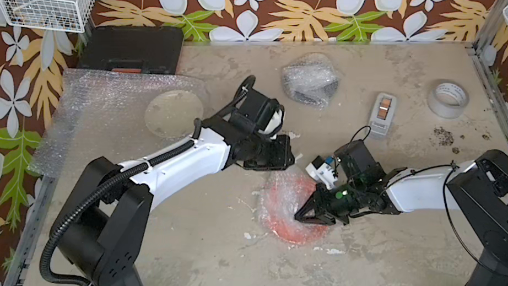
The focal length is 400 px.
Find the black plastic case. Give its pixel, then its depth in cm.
(143, 49), 121.0 cm
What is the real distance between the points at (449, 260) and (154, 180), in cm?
66.7
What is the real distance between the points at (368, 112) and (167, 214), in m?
0.559
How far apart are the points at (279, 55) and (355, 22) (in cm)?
25.0
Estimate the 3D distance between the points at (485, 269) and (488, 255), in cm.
7.2
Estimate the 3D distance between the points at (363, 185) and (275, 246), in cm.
24.4
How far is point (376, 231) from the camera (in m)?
0.879
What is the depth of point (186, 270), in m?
0.830
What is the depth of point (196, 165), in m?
0.572
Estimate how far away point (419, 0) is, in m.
1.153
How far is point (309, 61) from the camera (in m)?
1.141
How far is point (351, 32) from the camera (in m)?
1.243
